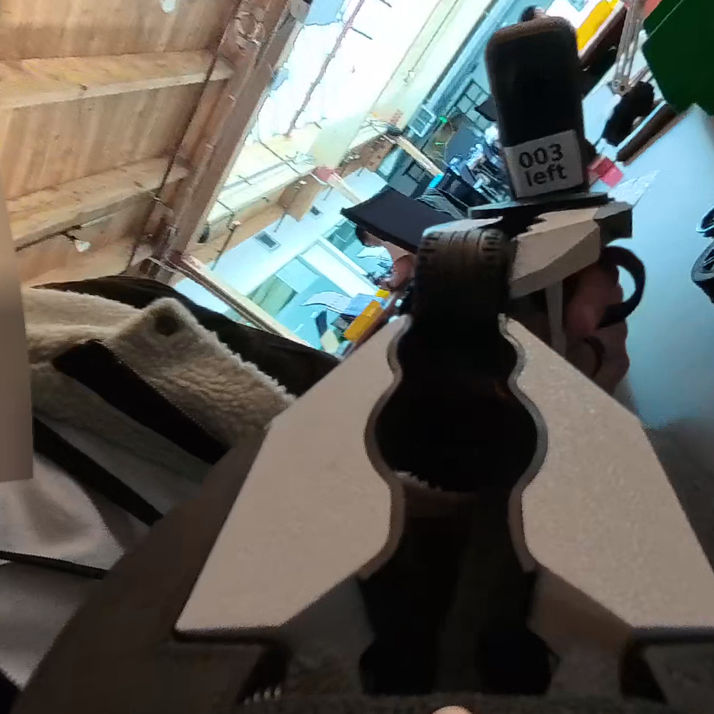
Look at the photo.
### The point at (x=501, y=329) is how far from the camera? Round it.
approx. 12 cm

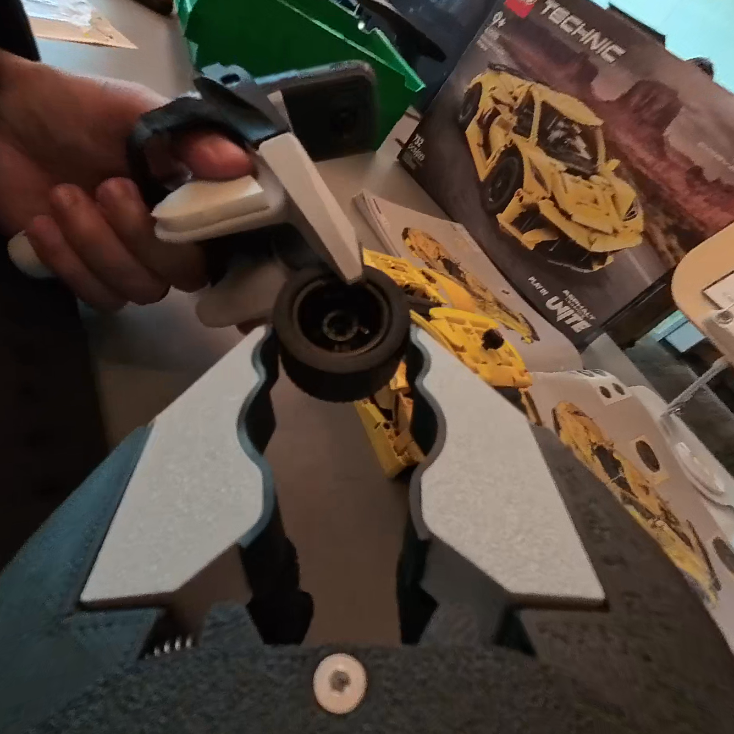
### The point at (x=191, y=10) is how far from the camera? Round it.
approx. 46 cm

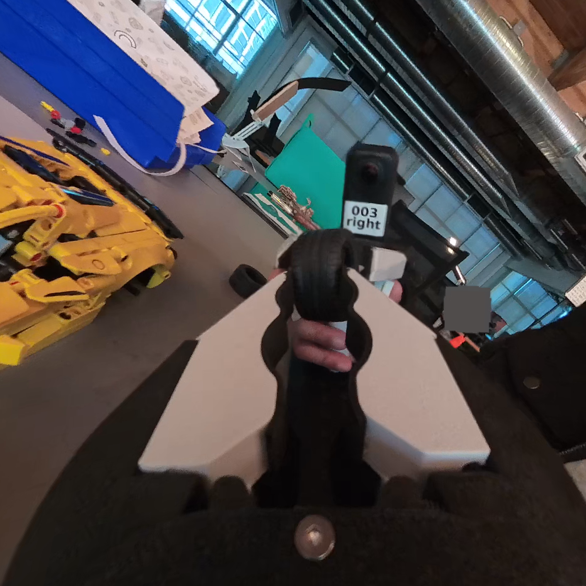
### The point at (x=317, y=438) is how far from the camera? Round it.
approx. 23 cm

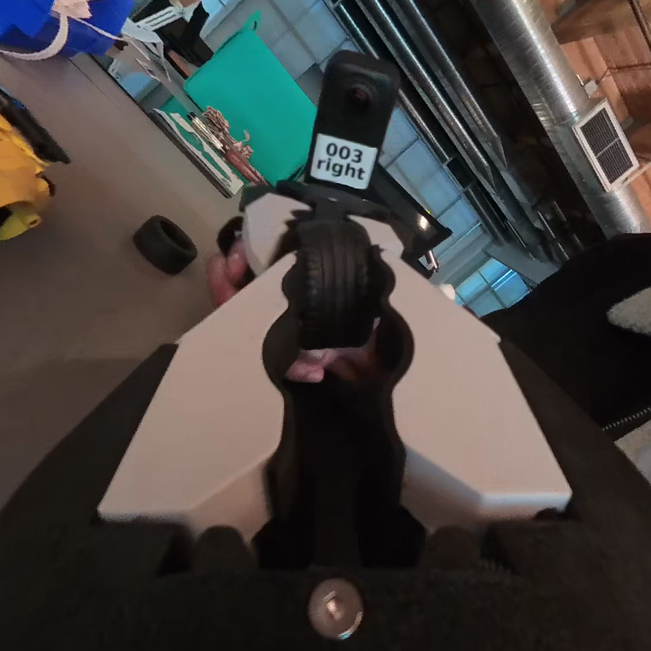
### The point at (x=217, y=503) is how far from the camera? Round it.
approx. 7 cm

